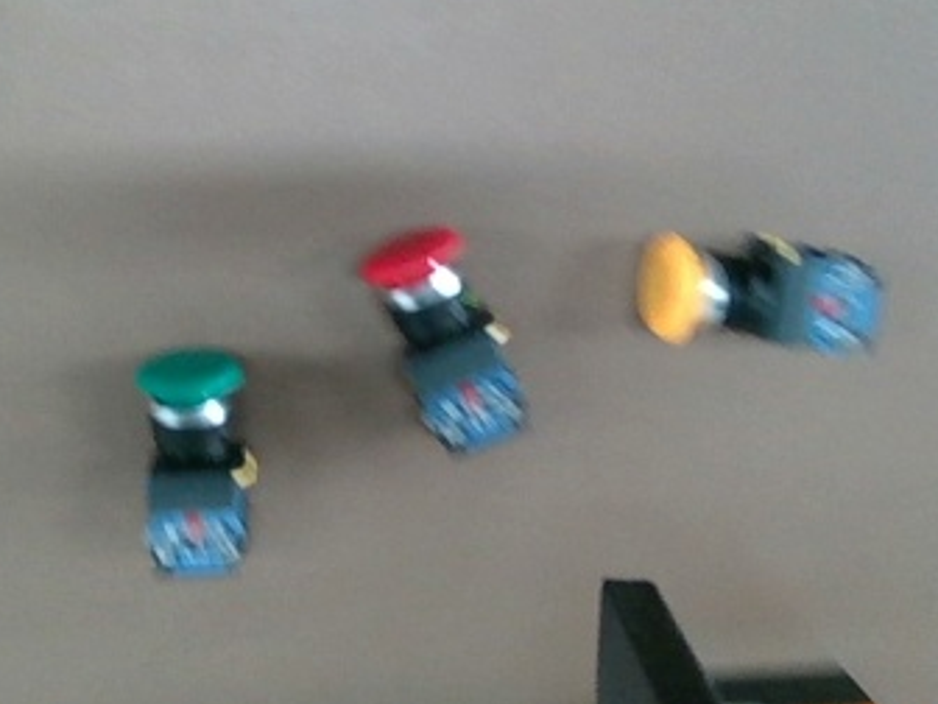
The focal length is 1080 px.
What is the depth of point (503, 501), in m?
0.427
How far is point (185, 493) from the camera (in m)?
0.393
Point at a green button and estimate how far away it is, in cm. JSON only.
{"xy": [180, 378], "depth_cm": 39.0}
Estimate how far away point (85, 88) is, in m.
0.393
